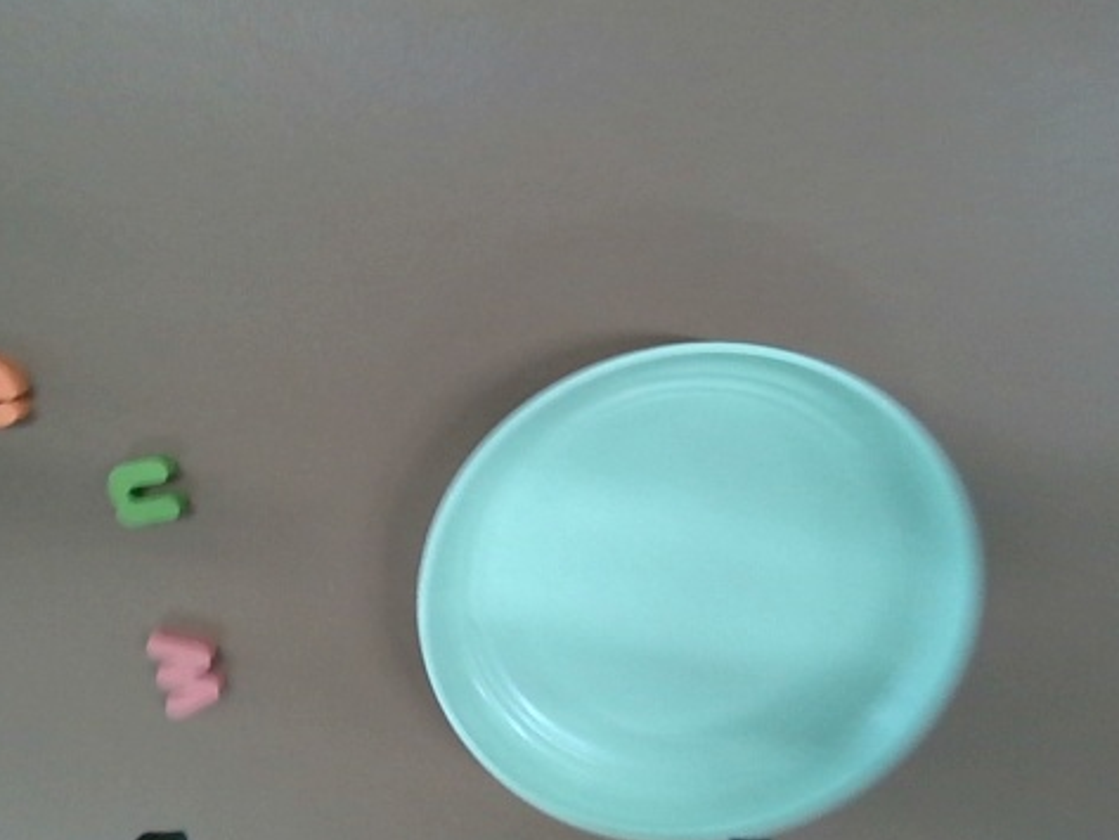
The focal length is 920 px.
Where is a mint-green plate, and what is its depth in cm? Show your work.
Pixel: (701, 569)
Opposite edges: (419, 593), (980, 593)
Size in the image = 980 - 419 = 561 px
Real size ≈ 19.9 cm
Depth = focal length × real size / size in the image = 920 × 19.9 / 561 = 32.6 cm
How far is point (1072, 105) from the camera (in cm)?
28.8
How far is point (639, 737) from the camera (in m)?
0.37
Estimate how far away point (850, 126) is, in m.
0.29
